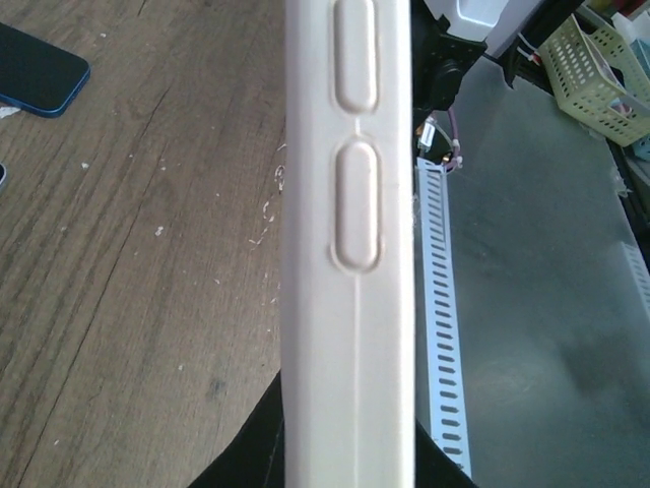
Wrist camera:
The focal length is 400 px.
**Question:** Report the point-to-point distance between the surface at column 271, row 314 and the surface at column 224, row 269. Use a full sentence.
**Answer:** The distance from the surface at column 271, row 314 to the surface at column 224, row 269 is 5.2 cm.

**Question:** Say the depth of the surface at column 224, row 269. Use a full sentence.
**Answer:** The camera is separated from the surface at column 224, row 269 by 32.0 cm.

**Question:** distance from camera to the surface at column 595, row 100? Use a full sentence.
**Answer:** The z-distance from the camera to the surface at column 595, row 100 is 69.8 cm.

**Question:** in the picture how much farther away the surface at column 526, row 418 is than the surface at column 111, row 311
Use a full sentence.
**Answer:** The depth offset of the surface at column 526, row 418 relative to the surface at column 111, row 311 is 10.4 cm.

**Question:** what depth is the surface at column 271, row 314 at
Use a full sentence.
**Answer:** From the viewpoint of this photo, the surface at column 271, row 314 is 31.8 cm away.

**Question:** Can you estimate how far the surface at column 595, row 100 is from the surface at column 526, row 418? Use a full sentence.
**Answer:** The distance separating the surface at column 526, row 418 and the surface at column 595, row 100 is roughly 60.4 cm.

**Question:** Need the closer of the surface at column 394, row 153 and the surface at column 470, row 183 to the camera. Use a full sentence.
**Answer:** In the depth comparison of the surface at column 394, row 153 and the surface at column 470, row 183, the closer one is the surface at column 394, row 153.

